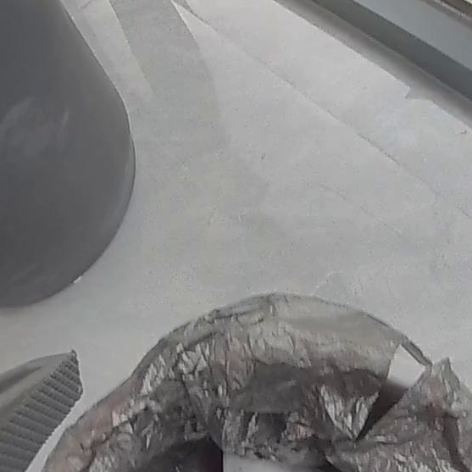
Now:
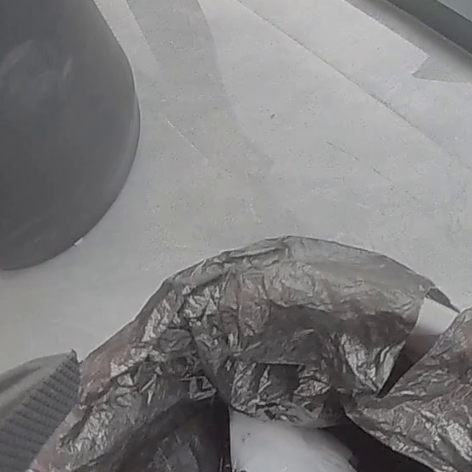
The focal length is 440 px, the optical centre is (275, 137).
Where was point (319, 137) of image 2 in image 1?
[308, 176]
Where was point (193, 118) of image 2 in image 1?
[187, 157]
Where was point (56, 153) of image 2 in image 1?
[55, 200]
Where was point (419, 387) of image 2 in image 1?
[392, 434]
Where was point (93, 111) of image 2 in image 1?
[90, 157]
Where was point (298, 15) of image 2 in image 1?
[288, 54]
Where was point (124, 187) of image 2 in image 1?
[120, 226]
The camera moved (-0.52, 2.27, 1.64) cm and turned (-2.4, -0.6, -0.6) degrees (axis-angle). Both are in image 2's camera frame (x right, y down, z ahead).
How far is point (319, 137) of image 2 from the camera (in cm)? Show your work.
Same point in image 1: (308, 176)
Lens distortion: small
Corrected for the turn = (308, 176) rotated by (2.4, 0.6, 0.6) degrees = (312, 158)
Shift in y = 158 − 137 = 21 px
Pixels from centre = 158 − 137 = 21 px
Depth = (focal length × move down − pixels from centre × move ahead) ÷ shift = (440 × 2.27 − 21 × 1.64) ÷ 21 = (998.8 − 34.44) ÷ 21 = 964.36 ÷ 21 = 45.9 cm
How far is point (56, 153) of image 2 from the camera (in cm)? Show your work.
Same point in image 1: (55, 200)
Lens distortion: too large to triangulate
Depth by eye ≈ 32.5 cm
